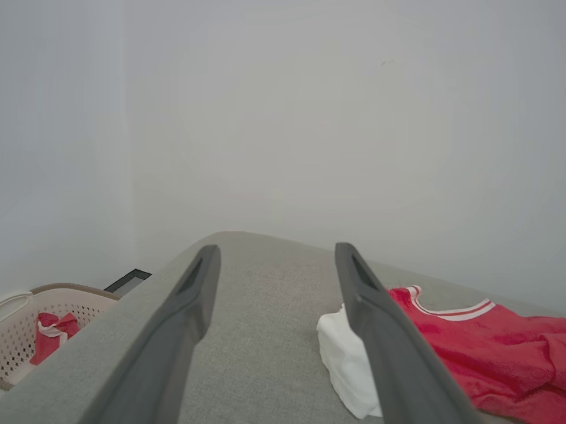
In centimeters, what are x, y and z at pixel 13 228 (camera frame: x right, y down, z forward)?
(-52.5, 3.2, 54.1)

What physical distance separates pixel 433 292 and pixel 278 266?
0.747 feet

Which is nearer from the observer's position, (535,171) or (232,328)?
(232,328)

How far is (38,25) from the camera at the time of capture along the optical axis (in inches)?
18.91

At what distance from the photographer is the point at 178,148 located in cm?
70.9

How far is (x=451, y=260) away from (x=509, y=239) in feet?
0.384

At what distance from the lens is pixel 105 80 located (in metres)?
0.642

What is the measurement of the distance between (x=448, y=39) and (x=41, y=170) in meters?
0.810

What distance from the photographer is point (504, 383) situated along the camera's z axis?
243mm

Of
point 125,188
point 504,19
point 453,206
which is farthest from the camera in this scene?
point 125,188

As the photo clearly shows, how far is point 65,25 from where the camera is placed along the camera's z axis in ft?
1.710

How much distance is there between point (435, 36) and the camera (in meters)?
0.487

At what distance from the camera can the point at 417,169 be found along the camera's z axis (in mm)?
570

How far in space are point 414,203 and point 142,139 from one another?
672 millimetres

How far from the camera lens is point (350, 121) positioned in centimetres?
56.8

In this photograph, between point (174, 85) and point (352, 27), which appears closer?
point (352, 27)

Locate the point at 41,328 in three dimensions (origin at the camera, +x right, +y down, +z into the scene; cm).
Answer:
(-52.6, 25.5, 61.2)

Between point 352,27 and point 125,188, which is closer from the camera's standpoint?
point 352,27

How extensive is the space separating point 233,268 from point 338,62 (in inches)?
16.61

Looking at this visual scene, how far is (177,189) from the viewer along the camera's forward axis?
75.6cm

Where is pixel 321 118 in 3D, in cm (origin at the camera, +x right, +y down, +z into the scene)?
(7.6, -19.1, 58.1)

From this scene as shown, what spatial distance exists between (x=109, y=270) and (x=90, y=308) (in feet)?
0.606

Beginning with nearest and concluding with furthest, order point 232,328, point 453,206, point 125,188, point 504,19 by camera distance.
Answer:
point 232,328, point 504,19, point 453,206, point 125,188
